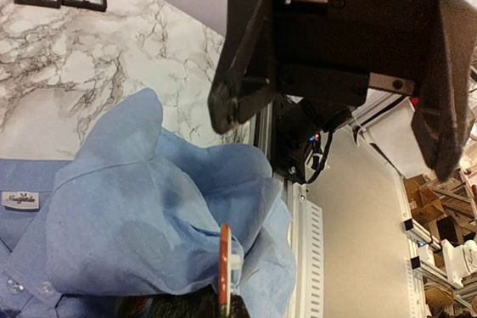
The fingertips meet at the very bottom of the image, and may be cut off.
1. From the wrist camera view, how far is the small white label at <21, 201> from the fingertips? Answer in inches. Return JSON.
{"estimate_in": 7.8}
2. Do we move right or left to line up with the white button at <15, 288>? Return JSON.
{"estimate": "left"}
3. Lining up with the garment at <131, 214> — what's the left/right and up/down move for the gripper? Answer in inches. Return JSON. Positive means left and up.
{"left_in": 1.5, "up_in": 0.7}
